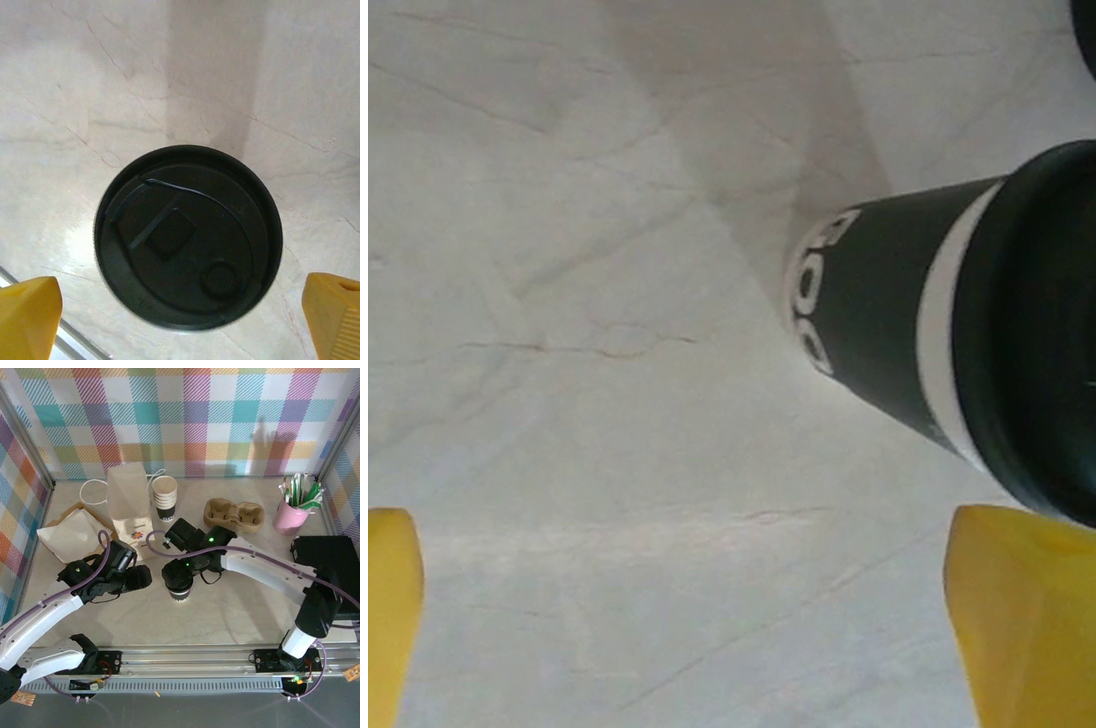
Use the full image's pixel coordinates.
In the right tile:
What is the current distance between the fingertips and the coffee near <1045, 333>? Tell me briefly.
Distance from the fingertips to the coffee near <1045, 333>: 9.8 centimeters.
